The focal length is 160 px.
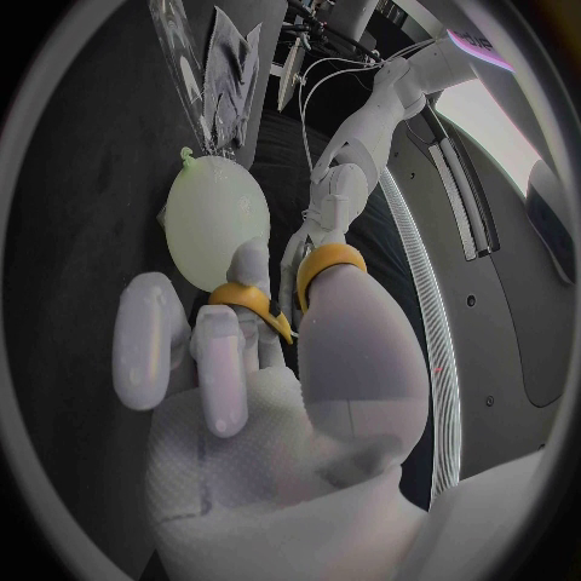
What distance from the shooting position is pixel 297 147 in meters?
1.55

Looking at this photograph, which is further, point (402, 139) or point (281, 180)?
point (402, 139)

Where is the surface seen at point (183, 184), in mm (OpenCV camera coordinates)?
(-116, -95, 149)

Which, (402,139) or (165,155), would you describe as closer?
(165,155)

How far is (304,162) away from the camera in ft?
4.74

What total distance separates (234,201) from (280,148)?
5.406ft

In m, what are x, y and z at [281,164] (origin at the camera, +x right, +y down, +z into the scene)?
(-0.041, -0.902, 1.303)

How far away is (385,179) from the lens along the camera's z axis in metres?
1.89

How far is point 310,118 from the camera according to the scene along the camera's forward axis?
6.195ft

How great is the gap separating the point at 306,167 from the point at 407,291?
1.35m

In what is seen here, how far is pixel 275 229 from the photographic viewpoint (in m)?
0.98

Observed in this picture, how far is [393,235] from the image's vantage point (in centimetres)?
156.9

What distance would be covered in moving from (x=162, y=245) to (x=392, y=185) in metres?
2.49

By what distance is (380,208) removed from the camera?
1678 millimetres

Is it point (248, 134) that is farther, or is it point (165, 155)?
point (248, 134)

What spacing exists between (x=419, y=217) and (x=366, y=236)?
78.4 centimetres

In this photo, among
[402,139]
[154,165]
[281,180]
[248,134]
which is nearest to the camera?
[154,165]

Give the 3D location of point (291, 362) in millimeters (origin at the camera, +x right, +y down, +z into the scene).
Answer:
(22, 260, 697)

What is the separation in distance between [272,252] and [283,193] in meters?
0.49

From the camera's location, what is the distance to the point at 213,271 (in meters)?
0.19

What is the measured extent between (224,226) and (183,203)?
0.176 ft

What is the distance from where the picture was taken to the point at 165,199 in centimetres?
18.1

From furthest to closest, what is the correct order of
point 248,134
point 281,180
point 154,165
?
point 281,180
point 248,134
point 154,165
